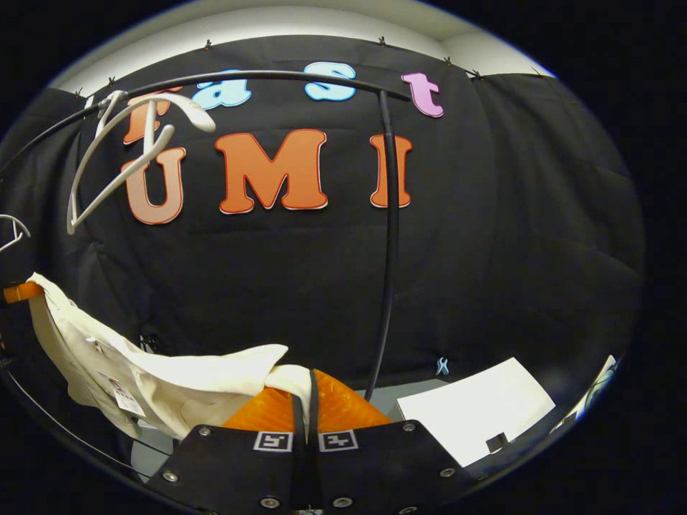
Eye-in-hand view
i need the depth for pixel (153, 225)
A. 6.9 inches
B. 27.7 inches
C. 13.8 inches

B. 27.7 inches

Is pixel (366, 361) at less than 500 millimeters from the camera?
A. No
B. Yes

A. No

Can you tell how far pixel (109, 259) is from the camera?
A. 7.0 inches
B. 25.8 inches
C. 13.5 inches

B. 25.8 inches

